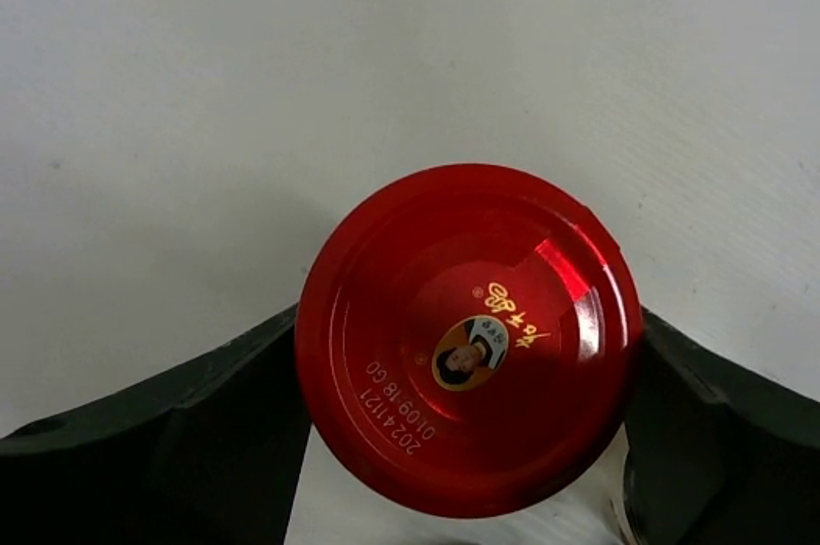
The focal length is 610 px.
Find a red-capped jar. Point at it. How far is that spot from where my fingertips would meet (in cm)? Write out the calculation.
Where the fingertips would meet: pixel (467, 316), depth ~ 14.9 cm
Red-capped jar: pixel (470, 310), depth ~ 11.3 cm
Forward = object depth - fingertip depth = 11.3 - 14.9 = -3.6 cm
Right of the fingertips ~ 0.2 cm
Down from the fingertips ~ -0.5 cm
Distance = sqrt(forward**2 + right**2 + down**2) = sqrt((-3.6)**2 + 0.2**2 + (-0.5)**2) = 3.6 cm
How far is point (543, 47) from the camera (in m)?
0.266
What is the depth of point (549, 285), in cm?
11.5
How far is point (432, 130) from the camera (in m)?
0.253
